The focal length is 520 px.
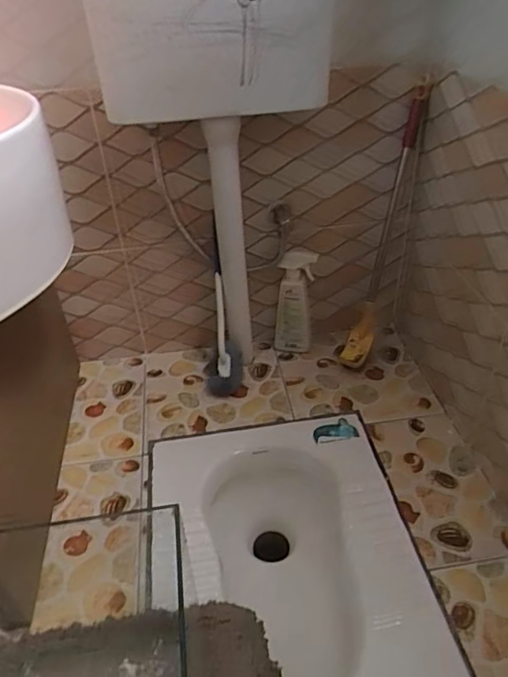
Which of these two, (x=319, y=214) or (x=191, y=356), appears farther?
(x=191, y=356)

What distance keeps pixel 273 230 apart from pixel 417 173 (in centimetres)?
30.0

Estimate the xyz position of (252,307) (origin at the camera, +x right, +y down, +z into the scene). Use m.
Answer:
(-0.003, -0.070, 1.164)

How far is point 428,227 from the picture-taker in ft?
3.301

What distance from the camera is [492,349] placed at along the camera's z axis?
2.743 ft

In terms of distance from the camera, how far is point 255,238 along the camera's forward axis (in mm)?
1063

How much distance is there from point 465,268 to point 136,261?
63.4 cm

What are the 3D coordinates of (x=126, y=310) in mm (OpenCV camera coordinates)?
(-279, -61, 1130)

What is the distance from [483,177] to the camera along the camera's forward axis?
79.6cm

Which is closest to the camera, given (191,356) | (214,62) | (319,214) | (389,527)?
(214,62)

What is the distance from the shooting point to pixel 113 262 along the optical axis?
41.75 inches

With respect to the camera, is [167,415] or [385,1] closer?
[385,1]

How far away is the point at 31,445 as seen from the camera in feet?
2.592

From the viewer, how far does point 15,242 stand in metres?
0.579

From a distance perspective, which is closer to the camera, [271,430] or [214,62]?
[214,62]

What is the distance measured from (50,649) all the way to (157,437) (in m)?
0.396

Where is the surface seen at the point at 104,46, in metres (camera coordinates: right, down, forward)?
(-0.230, -0.448, 0.793)

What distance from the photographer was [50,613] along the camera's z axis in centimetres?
74.7

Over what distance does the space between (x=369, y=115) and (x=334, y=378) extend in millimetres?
523

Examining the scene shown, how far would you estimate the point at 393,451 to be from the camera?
0.961 m

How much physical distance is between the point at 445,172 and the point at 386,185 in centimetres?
12.5

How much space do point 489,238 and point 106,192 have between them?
0.679m

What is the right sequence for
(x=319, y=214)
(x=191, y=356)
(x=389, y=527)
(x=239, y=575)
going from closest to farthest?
(x=389, y=527) < (x=239, y=575) < (x=319, y=214) < (x=191, y=356)
